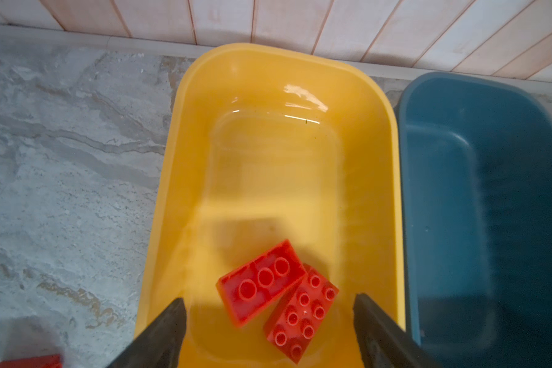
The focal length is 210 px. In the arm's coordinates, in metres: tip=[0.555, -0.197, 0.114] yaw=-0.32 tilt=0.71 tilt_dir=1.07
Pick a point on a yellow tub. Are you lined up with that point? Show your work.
Yellow tub: pixel (172, 178)
Spot straight below the gripper: (257, 277)
Error right in the image ~ -0.058 m
Error up in the image ~ 0.063 m
Image right, in the arm's axes = (cos(yaw), sin(yaw)) = (cos(-0.32), sin(-0.32)) = (0.949, -0.315)
Image up, in the arm's axes = (-sin(yaw), cos(yaw)) = (0.315, 0.949)
Move = error right * image right + error up * image up = -0.058 * (0.949, -0.315) + 0.063 * (0.315, 0.949) = (-0.035, 0.078) m
New position = tip + move = (0.555, -0.197) + (-0.035, 0.078) = (0.520, -0.119) m
Length of the move = sqrt((-0.035)**2 + 0.078**2) = 0.085 m
Lined up (within 0.02 m)? 0.085 >= 0.02, so no
